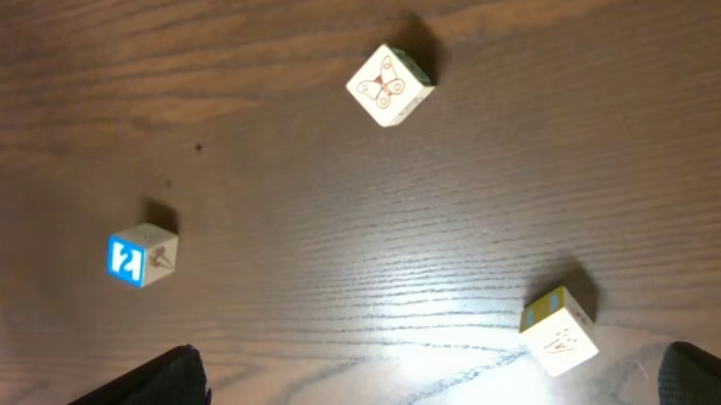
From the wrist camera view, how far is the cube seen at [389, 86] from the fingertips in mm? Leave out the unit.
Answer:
171
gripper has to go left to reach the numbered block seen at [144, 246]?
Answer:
Yep.
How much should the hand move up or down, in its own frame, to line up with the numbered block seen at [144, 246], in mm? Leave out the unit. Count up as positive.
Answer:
-77
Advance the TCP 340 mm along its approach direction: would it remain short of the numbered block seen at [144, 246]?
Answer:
Nope.
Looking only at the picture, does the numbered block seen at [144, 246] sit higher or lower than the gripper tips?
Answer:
Higher.
